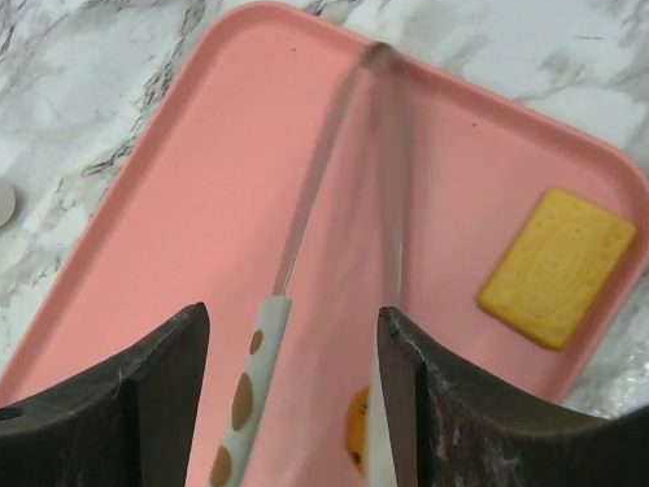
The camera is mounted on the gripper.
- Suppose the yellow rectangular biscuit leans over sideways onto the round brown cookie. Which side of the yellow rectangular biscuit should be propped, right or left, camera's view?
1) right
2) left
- 2)
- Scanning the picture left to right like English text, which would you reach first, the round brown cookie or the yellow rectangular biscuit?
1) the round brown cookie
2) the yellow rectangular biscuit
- 1)
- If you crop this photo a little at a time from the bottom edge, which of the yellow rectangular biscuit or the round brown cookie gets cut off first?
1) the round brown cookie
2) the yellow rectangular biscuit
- 1)
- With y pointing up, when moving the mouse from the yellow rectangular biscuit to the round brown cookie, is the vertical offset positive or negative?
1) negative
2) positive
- 1)
